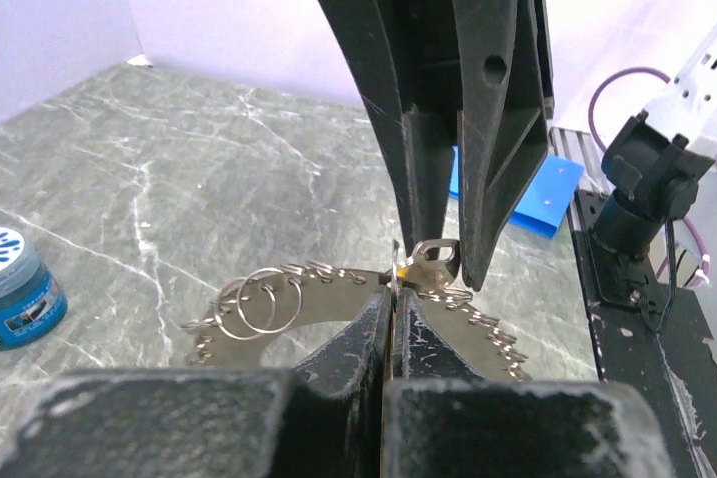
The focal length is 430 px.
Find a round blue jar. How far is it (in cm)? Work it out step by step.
Location: (29, 299)
Endpoints: (30, 243), (30, 342)
Span in the image = 342 − 243 = 99 px
Real span ≈ 7.6 cm
Depth = focal length × real span ÷ span in the image = 430 × 7.6 ÷ 99 = 33.0 cm
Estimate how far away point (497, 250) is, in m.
0.478
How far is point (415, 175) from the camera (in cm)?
16.6
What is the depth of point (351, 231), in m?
0.468
